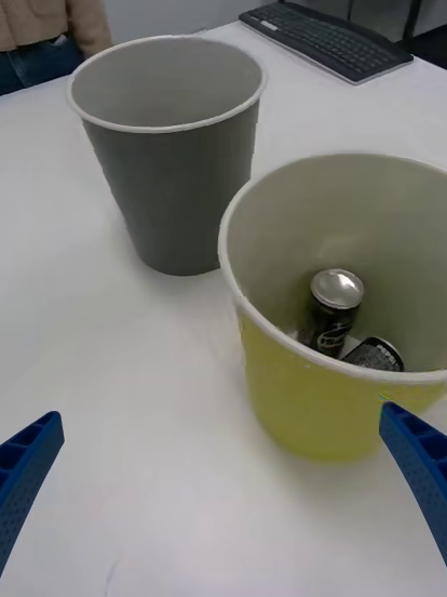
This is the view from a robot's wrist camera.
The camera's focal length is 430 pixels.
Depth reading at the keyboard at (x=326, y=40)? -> 37.1 inches
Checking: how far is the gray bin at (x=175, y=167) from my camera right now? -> 16.2 inches
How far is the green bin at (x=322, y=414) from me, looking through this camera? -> 11.8 inches
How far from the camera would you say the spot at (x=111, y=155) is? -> 16.4 inches
